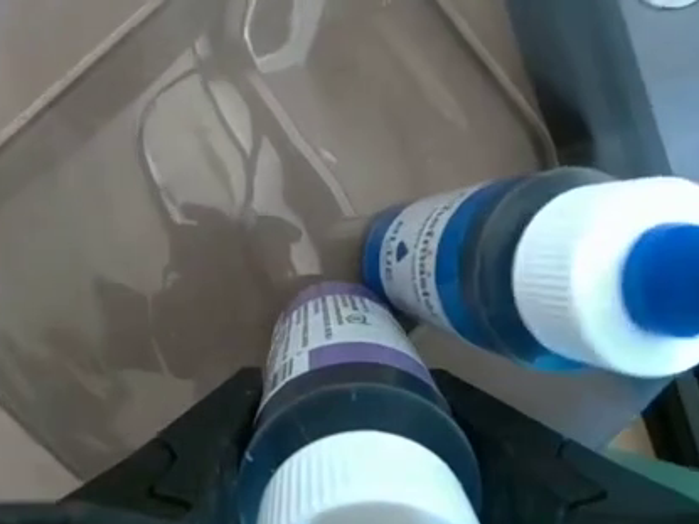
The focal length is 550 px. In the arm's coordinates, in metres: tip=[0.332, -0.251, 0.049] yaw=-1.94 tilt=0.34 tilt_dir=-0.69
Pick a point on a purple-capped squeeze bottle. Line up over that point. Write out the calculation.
Purple-capped squeeze bottle: pixel (347, 420)
Where the gripper would land: (348, 392)
Gap right in the image ≈ -0.008 m
Gap up in the image ≈ 0.004 m
Image right, in the arm's axes = (cos(yaw), sin(yaw)) = (cos(-1.94), sin(-1.94)) = (-0.361, -0.933)
Image up, in the arm's axes = (-sin(yaw), cos(yaw)) = (0.933, -0.361)
Move = gap right * image right + gap up * image up = -0.008 * (-0.361, -0.933) + 0.004 * (0.933, -0.361) = (0.007, 0.006) m
Goal = tip + move = (0.332, -0.251) + (0.007, 0.006) = (0.339, -0.245) m
Distance to move = sqrt(0.007^2 + 0.006^2) = 0.009 m
Already lined up (within 0.02 m)? 0.009 < 0.02, so yes
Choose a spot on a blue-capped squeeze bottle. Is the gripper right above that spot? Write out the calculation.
Blue-capped squeeze bottle: pixel (551, 277)
Where the gripper would land: (348, 392)
Gap right in the image ≈ 0.019 m
Gap up in the image ≈ 0.023 m
Image right, in the arm's axes = (cos(yaw), sin(yaw)) = (cos(-1.94), sin(-1.94)) = (-0.361, -0.933)
Image up, in the arm's axes = (-sin(yaw), cos(yaw)) = (0.933, -0.361)
Move = gap right * image right + gap up * image up = 0.019 * (-0.361, -0.933) + 0.023 * (0.933, -0.361) = (0.015, -0.026) m
Goal = tip + move = (0.332, -0.251) + (0.015, -0.026) = (0.347, -0.277) m
Distance to move = sqrt(0.015^2 + (-0.026)^2) = 0.030 m
Lined up (within 0.02 m)? 0.030 >= 0.02, so no
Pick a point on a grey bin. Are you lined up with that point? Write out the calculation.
Grey bin: pixel (12, 288)
Where the gripper would land: (348, 392)
Gap right in the image ≈ -0.087 m
Gap up in the image ≈ 0.020 m
Image right, in the arm's axes = (cos(yaw), sin(yaw)) = (cos(-1.94), sin(-1.94)) = (-0.361, -0.933)
Image up, in the arm's axes = (-sin(yaw), cos(yaw)) = (0.933, -0.361)
Move = gap right * image right + gap up * image up = -0.087 * (-0.361, -0.933) + 0.020 * (0.933, -0.361) = (0.050, 0.074) m
Goal = tip + move = (0.332, -0.251) + (0.050, 0.074) = (0.382, -0.177) m
Distance to move = sqrt(0.050^2 + 0.074^2) = 0.089 m
Lined up (within 0.02 m)? 0.089 >= 0.02, so no
